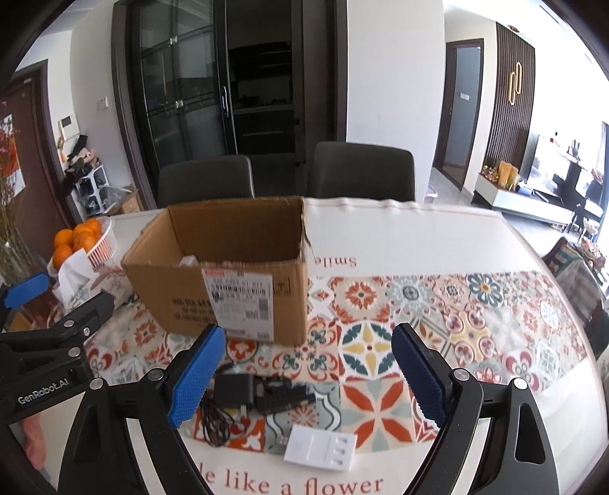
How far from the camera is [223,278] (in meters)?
0.229

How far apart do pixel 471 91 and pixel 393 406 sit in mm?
4251

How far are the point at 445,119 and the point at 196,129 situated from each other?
11.237 feet

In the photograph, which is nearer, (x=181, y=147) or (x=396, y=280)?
(x=396, y=280)

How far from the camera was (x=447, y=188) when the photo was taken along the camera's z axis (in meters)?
2.556

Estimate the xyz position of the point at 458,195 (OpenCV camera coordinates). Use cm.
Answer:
(187.4, -82.6, 240.1)

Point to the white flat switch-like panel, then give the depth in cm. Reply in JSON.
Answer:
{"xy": [320, 448], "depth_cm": 20.1}

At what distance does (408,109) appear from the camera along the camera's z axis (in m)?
1.104

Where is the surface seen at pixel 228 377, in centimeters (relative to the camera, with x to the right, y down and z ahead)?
(-10.0, 14.4, 25.8)

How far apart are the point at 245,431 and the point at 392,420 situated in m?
0.183

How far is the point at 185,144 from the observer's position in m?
1.352

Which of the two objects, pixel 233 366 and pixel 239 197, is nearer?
pixel 233 366

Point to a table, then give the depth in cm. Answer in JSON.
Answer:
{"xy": [419, 244], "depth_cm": 49.1}

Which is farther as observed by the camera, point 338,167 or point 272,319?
point 338,167

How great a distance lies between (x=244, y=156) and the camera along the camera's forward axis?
0.650 m

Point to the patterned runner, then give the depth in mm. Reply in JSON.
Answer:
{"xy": [476, 316], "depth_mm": 336}

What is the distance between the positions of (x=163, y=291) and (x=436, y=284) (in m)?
0.451

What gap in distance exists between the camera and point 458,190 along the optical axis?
2525 millimetres

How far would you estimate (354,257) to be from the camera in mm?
461

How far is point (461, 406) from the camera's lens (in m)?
0.052
